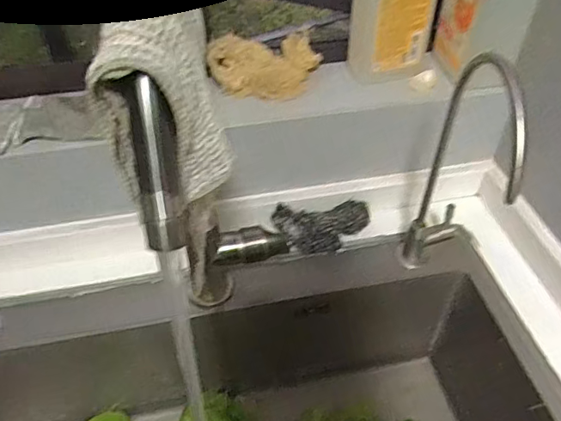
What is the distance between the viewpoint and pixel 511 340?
0.560 meters

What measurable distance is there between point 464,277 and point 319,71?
1.051 feet

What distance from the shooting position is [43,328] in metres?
0.594

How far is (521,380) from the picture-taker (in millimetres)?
539

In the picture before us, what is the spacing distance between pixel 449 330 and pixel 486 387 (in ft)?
0.282

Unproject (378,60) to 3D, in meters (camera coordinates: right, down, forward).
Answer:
(0.116, -0.177, 0.598)

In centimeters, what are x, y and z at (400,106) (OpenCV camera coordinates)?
(14.3, -12.3, 60.3)

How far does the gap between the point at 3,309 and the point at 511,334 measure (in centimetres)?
58.5

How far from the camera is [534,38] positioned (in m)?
0.564

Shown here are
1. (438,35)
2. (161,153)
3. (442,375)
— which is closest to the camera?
(161,153)

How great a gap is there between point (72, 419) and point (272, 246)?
1.257 feet

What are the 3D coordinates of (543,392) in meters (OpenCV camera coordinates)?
(0.267, 0.184, 0.514)

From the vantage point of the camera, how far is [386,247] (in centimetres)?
65.8

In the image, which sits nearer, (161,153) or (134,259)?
(161,153)

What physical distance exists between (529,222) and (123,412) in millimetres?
580

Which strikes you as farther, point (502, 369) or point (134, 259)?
point (134, 259)

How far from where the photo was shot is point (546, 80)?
1.861 ft

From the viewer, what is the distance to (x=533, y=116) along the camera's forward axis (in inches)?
23.39

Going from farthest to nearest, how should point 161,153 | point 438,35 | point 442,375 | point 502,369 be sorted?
1. point 442,375
2. point 438,35
3. point 502,369
4. point 161,153

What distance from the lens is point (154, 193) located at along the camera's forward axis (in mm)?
270

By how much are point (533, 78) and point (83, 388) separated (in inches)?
26.54

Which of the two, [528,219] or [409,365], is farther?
[409,365]

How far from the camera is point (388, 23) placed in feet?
1.870
